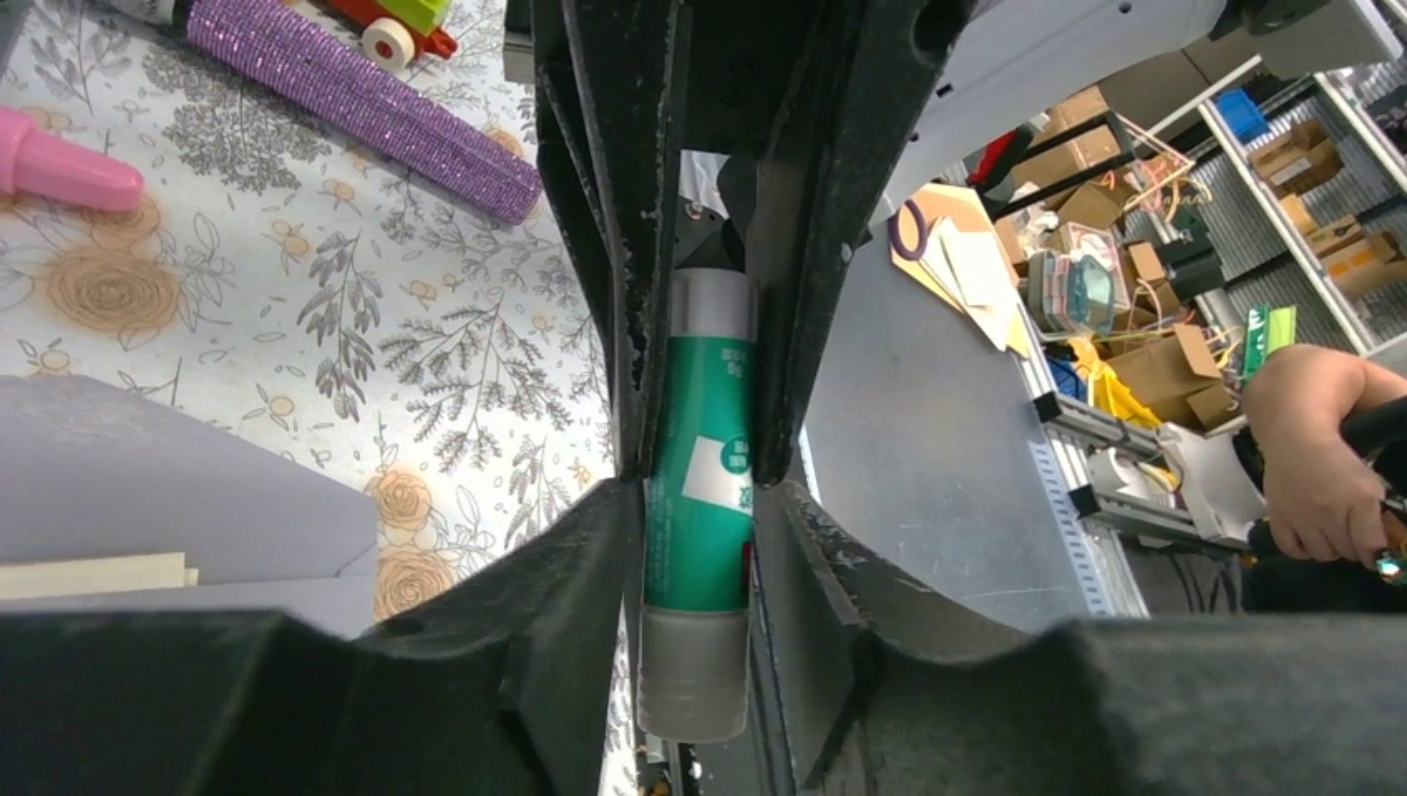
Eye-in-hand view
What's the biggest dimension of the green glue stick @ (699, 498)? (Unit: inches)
3.2 in.
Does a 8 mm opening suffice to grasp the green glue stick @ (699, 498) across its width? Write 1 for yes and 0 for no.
0
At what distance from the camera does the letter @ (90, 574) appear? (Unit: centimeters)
24.3 cm.
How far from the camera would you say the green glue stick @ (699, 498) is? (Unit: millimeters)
122 mm.
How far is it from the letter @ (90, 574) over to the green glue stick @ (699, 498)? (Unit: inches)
9.7 in.
